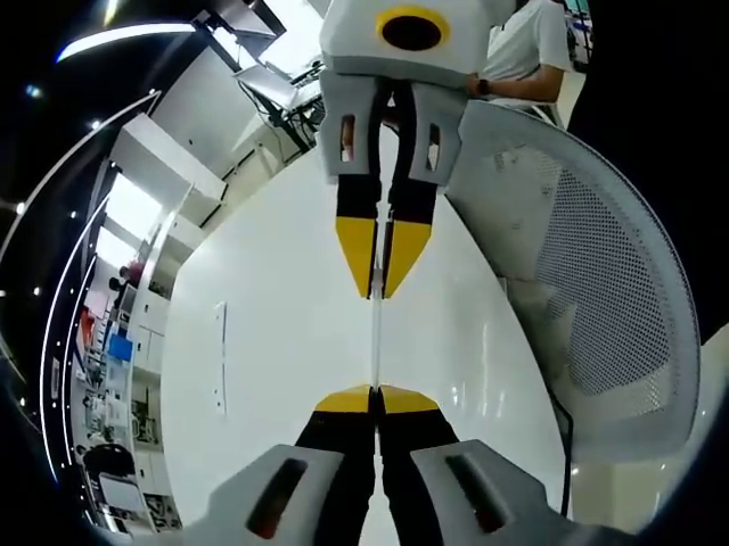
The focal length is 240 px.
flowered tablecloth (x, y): Not visible.
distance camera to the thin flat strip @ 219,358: 48.1 cm.
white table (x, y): 273,341
